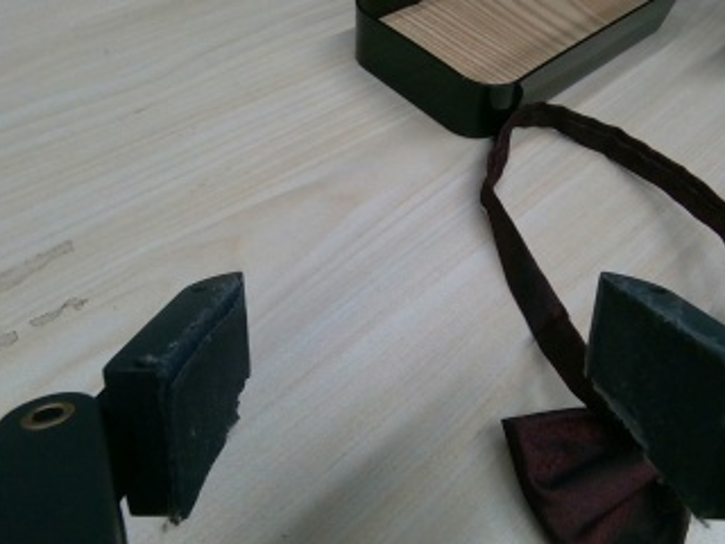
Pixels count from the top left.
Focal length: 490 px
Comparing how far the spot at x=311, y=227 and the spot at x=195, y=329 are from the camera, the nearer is the spot at x=195, y=329.
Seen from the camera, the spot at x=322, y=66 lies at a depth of 260 mm.
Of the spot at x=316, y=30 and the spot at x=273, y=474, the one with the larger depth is the spot at x=316, y=30.
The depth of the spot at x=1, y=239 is 187 mm.
